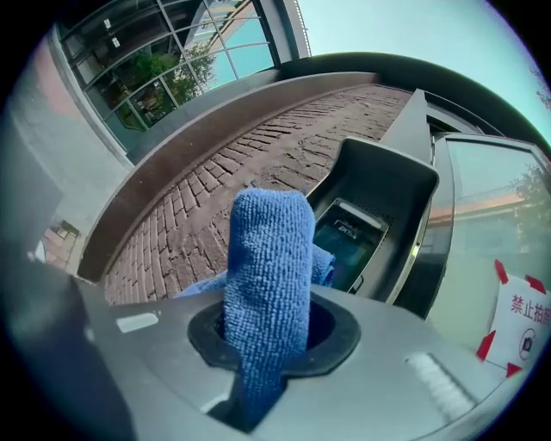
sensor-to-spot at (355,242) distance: 12.5 cm
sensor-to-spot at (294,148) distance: 52.3 cm
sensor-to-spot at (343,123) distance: 58.1 cm
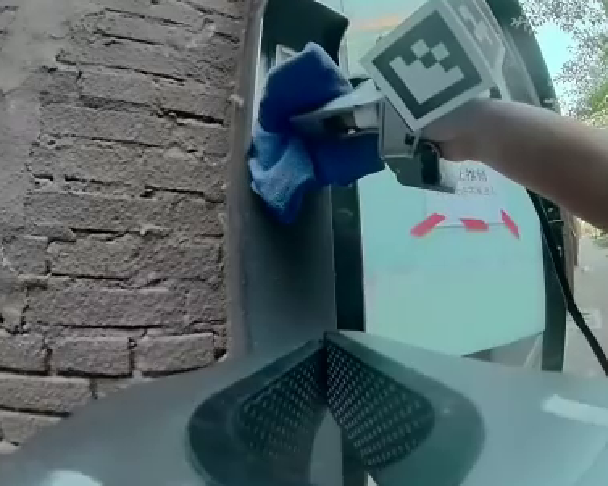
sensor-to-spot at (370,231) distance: 56.3 cm
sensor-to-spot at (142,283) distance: 31.5 cm
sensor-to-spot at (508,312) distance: 57.4 cm
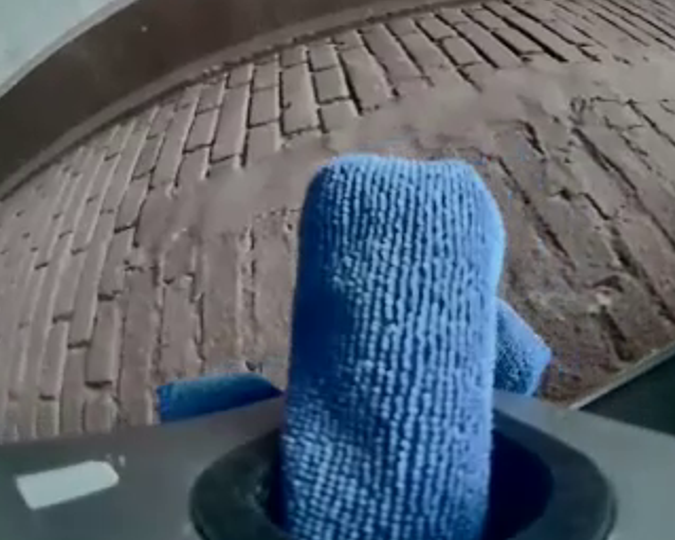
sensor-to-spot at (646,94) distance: 31.6 cm
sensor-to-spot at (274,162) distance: 45.5 cm
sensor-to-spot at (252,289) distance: 36.7 cm
